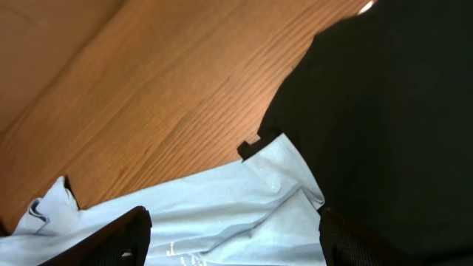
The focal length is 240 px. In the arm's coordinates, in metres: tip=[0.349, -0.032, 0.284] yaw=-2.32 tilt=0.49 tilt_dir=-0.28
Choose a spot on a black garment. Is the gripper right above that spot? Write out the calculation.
Black garment: at (370, 109)
Where the gripper would land: (278, 155)
Error right in the picture ≈ 0.133 m
Error up in the picture ≈ 0.071 m
Picture right, in the arm's axes = (cos(yaw), sin(yaw)) = (cos(-2.32), sin(-2.32)) = (-0.681, -0.732)
Picture up, in the arm's axes = (-sin(yaw), cos(yaw)) = (0.732, -0.681)
Move = error right * picture right + error up * picture up = 0.133 * (-0.681, -0.732) + 0.071 * (0.732, -0.681) = (-0.039, -0.146) m
New position = tip + move = (0.349, -0.032) + (-0.039, -0.146) = (0.310, -0.178) m
Length of the move = sqrt((-0.039)^2 + (-0.146)^2) = 0.151 m
Lined up (within 0.02 m)? 0.151 >= 0.02, so no
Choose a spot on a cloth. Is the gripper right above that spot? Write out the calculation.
Cloth: at (235, 217)
Where the gripper would land: (278, 155)
Error right in the picture ≈ -0.070 m
Error up in the picture ≈ -0.106 m
Picture right, in the arm's axes = (cos(yaw), sin(yaw)) = (cos(-2.32), sin(-2.32)) = (-0.681, -0.732)
Picture up, in the arm's axes = (-sin(yaw), cos(yaw)) = (0.732, -0.681)
Move = error right * picture right + error up * picture up = -0.070 * (-0.681, -0.732) + (-0.106) * (0.732, -0.681) = (-0.030, 0.123) m
New position = tip + move = (0.349, -0.032) + (-0.030, 0.123) = (0.319, 0.091) m
Length of the move = sqrt((-0.030)^2 + 0.123^2) = 0.127 m
Lined up (within 0.02 m)? 0.127 >= 0.02, so no
